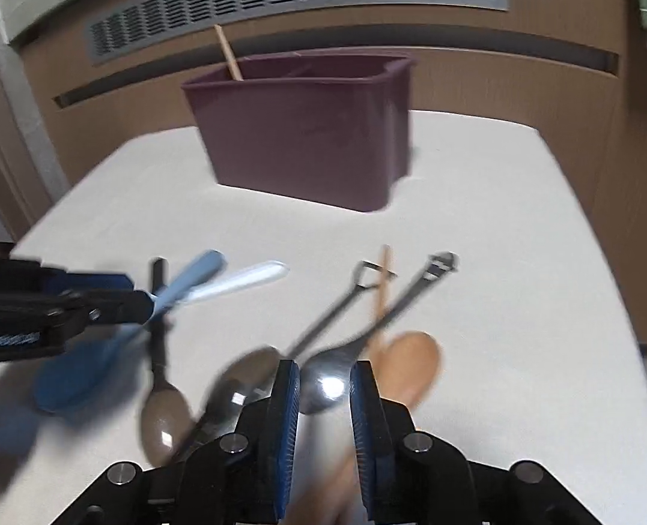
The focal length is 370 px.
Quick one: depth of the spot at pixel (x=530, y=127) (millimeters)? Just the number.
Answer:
387
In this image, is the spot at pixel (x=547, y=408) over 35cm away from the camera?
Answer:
No.
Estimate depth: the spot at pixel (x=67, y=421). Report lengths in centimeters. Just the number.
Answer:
16.8
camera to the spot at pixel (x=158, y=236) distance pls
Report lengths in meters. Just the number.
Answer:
0.297
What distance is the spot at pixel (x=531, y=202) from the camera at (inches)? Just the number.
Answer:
10.6
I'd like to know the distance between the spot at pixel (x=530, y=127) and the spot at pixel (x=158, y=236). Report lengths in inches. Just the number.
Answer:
17.2
